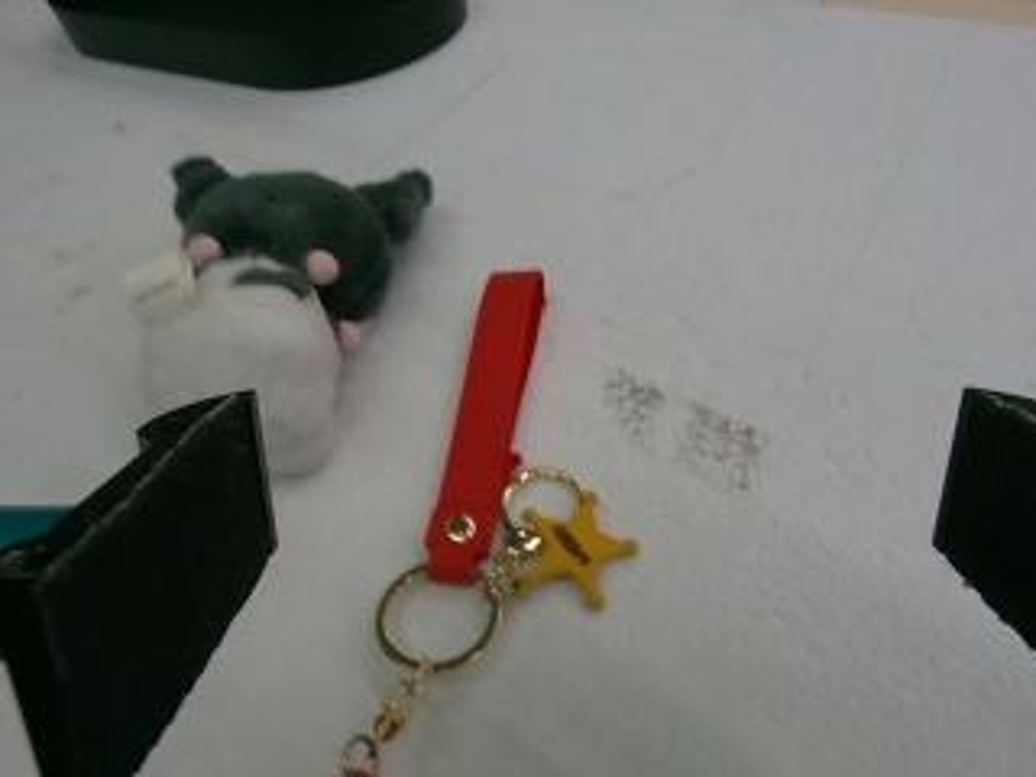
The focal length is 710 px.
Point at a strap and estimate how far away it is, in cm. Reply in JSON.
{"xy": [484, 461], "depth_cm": 19.5}
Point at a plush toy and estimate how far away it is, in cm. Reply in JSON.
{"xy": [292, 234], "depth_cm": 20.6}
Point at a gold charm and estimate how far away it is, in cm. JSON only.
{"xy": [581, 548], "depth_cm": 17.6}
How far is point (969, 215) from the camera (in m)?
0.250
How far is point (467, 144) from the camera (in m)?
0.320
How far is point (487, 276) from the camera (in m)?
0.256
